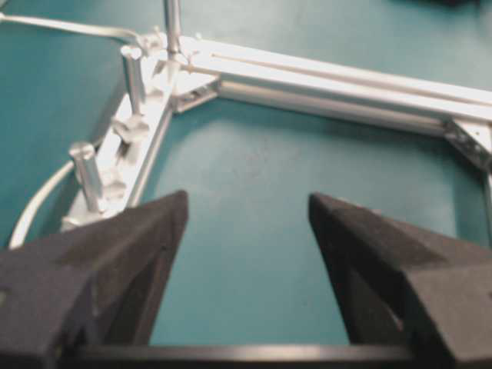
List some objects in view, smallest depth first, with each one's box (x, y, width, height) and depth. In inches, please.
- metal cylindrical peg: [69, 141, 38, 71]; 9.6 in
- metal cylindrical peg: [121, 45, 25, 70]; 11.4 in
- white cable: [8, 161, 66, 89]; 11.7 in
- metal cylindrical peg: [164, 0, 17, 53]; 14.0 in
- aluminum profile frame: [62, 0, 430, 229]; 14.4 in
- white cable: [0, 12, 145, 36]; 16.5 in

